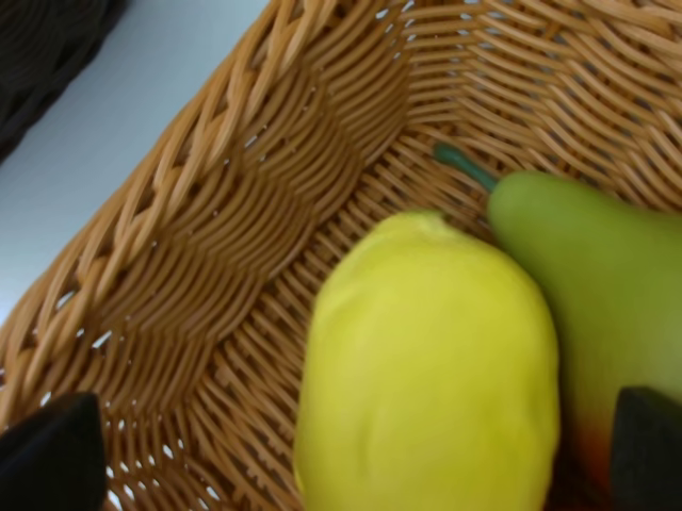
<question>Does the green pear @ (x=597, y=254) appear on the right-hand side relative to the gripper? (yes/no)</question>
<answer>Yes.</answer>
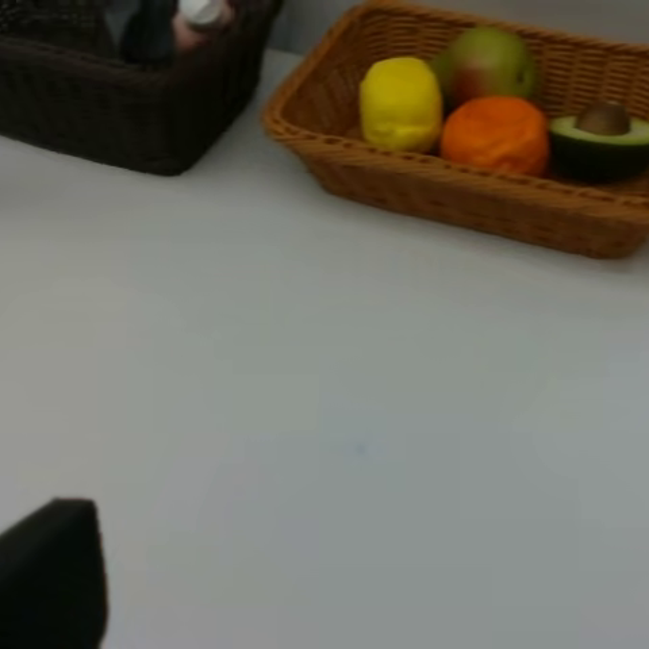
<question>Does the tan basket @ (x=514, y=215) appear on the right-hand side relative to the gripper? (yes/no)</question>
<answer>Yes.</answer>
